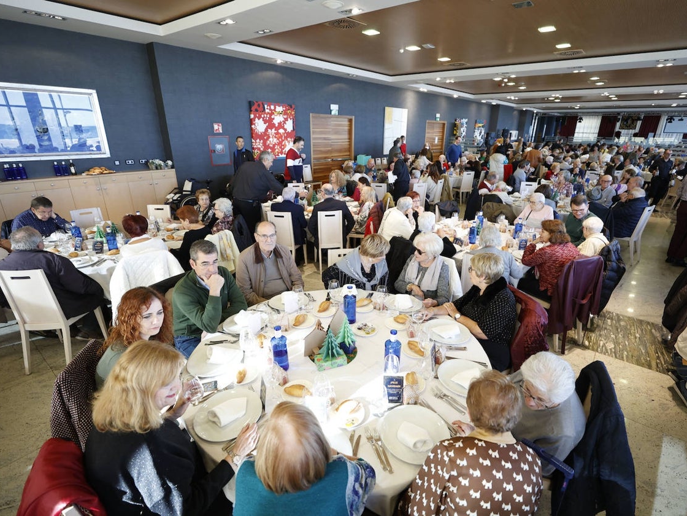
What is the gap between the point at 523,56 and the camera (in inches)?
297

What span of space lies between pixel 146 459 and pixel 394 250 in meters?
2.71

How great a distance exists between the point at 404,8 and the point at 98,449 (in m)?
5.56

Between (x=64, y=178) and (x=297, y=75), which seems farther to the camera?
(x=297, y=75)

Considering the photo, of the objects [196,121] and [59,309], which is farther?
[196,121]

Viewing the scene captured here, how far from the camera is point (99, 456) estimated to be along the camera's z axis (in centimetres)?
118

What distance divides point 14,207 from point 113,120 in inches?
84.8

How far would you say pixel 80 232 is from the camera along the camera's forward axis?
418cm

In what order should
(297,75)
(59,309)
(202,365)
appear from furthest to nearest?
(297,75) → (59,309) → (202,365)

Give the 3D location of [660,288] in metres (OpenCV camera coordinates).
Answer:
(4.50, 0.43, 4.83)

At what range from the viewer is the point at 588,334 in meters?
3.69

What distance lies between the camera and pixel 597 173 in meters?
10.0

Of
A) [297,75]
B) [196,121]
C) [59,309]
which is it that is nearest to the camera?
[59,309]

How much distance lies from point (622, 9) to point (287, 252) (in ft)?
17.8

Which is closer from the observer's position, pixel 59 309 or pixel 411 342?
pixel 411 342

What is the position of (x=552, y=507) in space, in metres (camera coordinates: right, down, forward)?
(0.95, 1.13, 1.55)

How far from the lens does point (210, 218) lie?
4.53m

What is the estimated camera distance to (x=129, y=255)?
2963mm

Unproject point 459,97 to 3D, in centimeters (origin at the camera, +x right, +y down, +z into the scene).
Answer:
(541, -748, 1587)

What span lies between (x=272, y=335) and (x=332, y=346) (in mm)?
434

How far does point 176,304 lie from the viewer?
230 centimetres

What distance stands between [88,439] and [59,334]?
118 inches

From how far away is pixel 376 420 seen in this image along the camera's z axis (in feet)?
5.01
